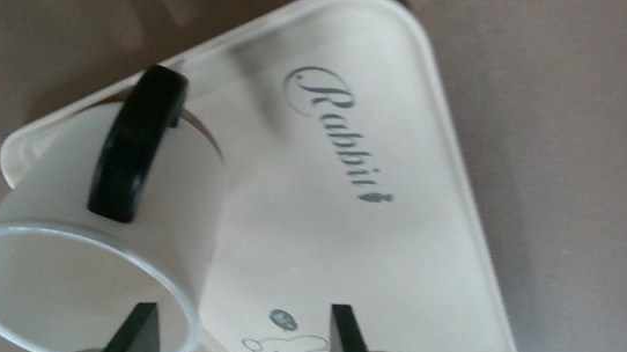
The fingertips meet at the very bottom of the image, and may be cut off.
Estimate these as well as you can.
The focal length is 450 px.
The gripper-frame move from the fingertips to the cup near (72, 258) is 8.3 centimetres left, 1.7 centimetres up and 4.7 centimetres forward.
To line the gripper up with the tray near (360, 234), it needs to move 6.0 centimetres right.
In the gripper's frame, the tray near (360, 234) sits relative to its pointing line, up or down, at 1.9 centimetres up.
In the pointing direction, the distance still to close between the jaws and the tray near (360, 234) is 8.9 centimetres.
